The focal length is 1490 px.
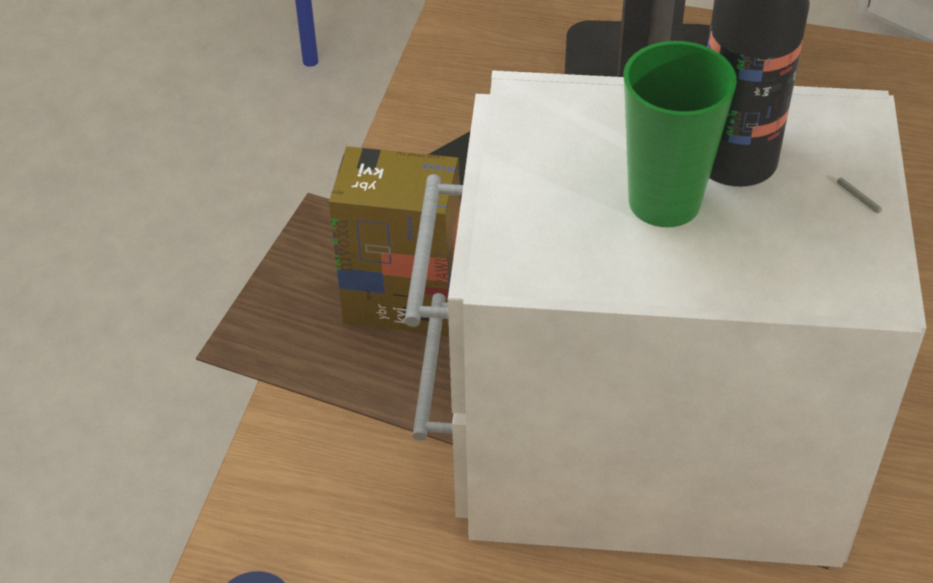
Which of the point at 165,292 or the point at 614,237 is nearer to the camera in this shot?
the point at 614,237

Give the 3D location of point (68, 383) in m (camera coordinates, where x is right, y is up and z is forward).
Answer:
(-0.581, -0.134, 2.172)

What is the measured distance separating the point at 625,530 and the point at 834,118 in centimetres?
35.0

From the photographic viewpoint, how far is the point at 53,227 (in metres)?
2.381

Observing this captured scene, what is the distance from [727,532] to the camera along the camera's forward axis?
3.738 ft

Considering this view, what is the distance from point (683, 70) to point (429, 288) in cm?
37.4

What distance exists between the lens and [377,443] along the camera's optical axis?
1.248 metres

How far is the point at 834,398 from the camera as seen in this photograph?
100.4 cm

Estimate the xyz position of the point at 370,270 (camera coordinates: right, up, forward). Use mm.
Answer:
(-82, 18, 1270)

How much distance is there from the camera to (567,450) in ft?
3.536

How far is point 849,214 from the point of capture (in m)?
1.015

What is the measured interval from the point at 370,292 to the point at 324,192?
1.154 meters

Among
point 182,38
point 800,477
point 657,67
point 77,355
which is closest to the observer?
point 657,67

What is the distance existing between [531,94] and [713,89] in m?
0.173

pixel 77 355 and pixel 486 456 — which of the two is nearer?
pixel 486 456

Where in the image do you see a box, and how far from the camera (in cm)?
(389, 234), 123.2 cm

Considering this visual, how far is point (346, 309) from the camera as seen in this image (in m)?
1.315

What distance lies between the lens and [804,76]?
1.547 m
